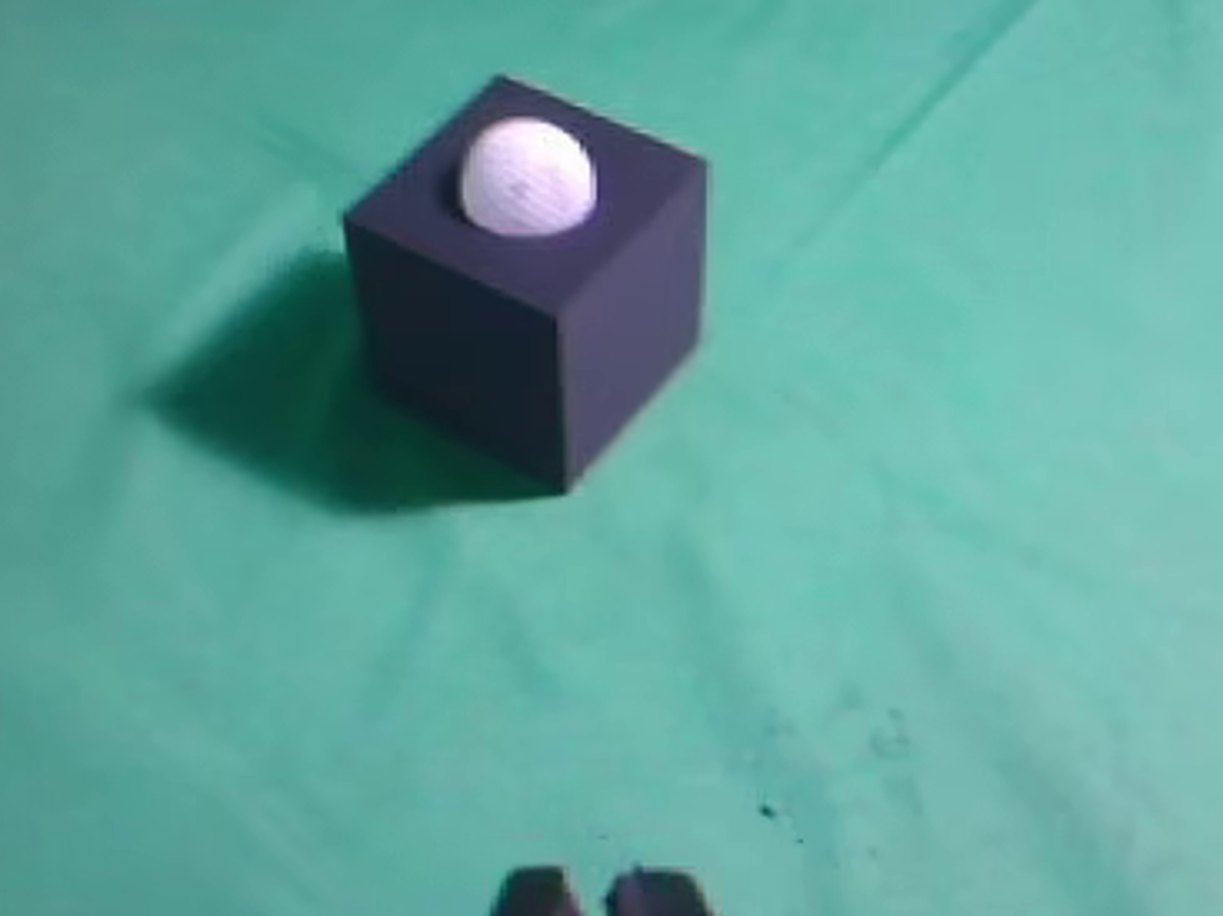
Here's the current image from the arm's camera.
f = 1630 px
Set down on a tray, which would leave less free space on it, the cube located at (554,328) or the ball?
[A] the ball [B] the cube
B
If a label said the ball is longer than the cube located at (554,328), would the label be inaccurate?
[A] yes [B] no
A
